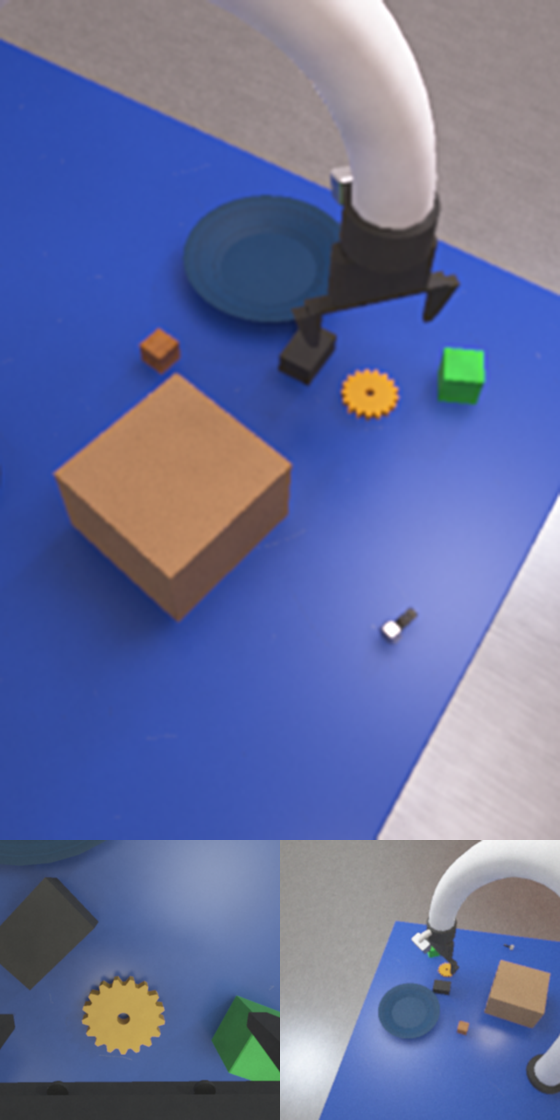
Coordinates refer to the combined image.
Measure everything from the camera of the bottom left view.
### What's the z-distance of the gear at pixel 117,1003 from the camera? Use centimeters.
roughly 17.6cm

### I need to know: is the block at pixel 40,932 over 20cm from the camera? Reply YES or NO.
NO

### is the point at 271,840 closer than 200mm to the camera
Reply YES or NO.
YES

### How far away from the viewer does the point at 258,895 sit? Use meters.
roughly 0.166m

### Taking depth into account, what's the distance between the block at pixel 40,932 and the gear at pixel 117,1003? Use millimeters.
roughly 63mm

